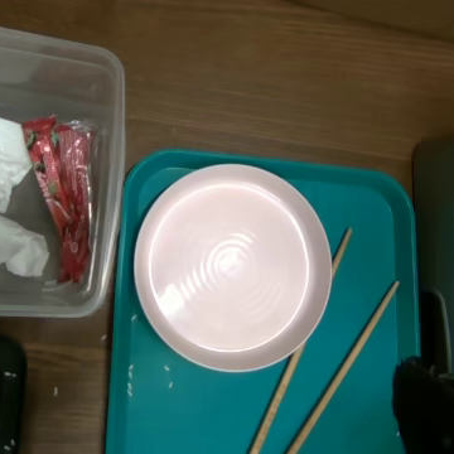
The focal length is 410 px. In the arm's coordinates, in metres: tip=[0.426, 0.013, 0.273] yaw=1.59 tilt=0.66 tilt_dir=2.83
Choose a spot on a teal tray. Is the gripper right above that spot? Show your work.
Teal tray: pixel (197, 415)
Going straight down, the gripper lands at: (122, 316)
Error right in the image ≈ 0.069 m
Error up in the image ≈ -0.085 m
Image right, in the arm's axes = (cos(yaw), sin(yaw)) = (cos(1.59), sin(1.59)) = (-0.019, 1.000)
Image up, in the arm's axes = (-sin(yaw), cos(yaw)) = (-1.000, -0.019)
Move = error right * image right + error up * image up = 0.069 * (-0.019, 1.000) + (-0.085) * (-1.000, -0.019) = (0.084, 0.071) m
New position = tip + move = (0.426, 0.013) + (0.084, 0.071) = (0.510, 0.084) m
Length of the move = sqrt(0.084^2 + 0.071^2) = 0.110 m
Lined up (within 0.02 m)? 0.110 >= 0.02, so no
